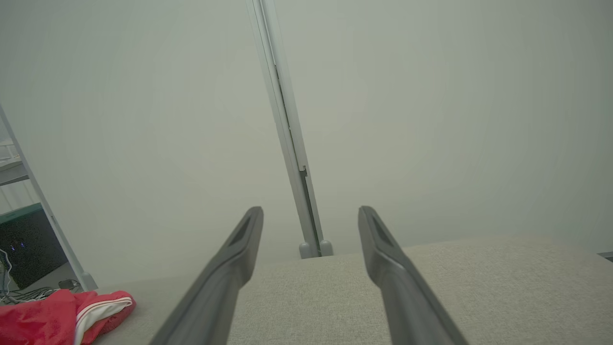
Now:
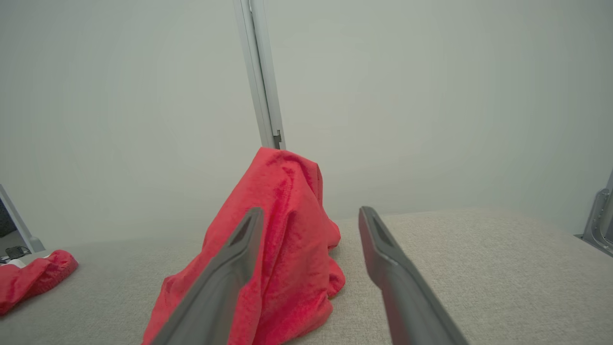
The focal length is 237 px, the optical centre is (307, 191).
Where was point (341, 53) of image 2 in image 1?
[358, 92]
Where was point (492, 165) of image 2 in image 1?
[520, 184]
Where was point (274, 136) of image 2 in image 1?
[300, 171]
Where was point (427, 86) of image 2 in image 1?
[444, 113]
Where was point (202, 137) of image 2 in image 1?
[235, 176]
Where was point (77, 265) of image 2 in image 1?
[136, 304]
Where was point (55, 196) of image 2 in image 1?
[106, 235]
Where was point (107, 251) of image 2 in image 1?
[159, 289]
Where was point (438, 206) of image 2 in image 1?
[469, 228]
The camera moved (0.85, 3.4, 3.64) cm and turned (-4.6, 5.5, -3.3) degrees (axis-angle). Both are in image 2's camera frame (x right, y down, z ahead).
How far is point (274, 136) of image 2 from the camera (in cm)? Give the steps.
In image 1: (300, 171)
Lens distortion: small
With the camera's turn undone = (300, 171) rotated by (4.6, -5.5, 3.3) degrees = (279, 150)
Parallax in y = 150 - 136 = 14 px
Pixels from centre = 150 - 191 = -41 px
Depth = (focal length * move down - pixels from centre * move ahead) / parallax = (237 * 3.4 - (-41) * 3.64) / 14 = (805.8 - (-149.24)) / 14 = 955.04 / 14 = 68.2 cm
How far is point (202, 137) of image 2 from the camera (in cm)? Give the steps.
In image 1: (235, 176)
Lens distortion: small
With the camera's turn undone = (235, 176) rotated by (4.6, -5.5, 3.3) degrees = (210, 151)
Parallax in y = 151 - 137 = 14 px
Pixels from centre = 151 - 191 = -40 px
Depth = (focal length * move down - pixels from centre * move ahead) / parallax = (237 * 3.4 - (-40) * 3.64) / 14 = (805.8 - (-145.6)) / 14 = 951.4 / 14 = 68.0 cm
